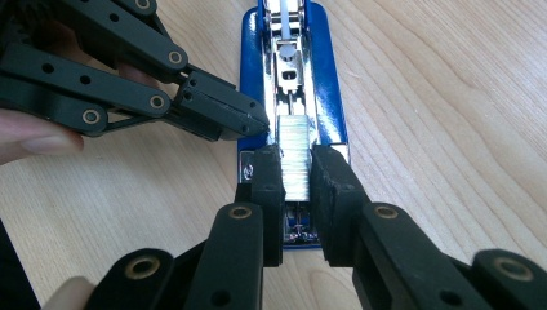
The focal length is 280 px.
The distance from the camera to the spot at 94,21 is 0.095 metres.
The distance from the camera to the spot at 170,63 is 0.107 metres.
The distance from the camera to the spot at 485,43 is 0.159 metres.
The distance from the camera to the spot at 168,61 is 0.107 metres.
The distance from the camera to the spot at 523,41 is 0.158 metres.
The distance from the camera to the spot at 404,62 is 0.159 metres.
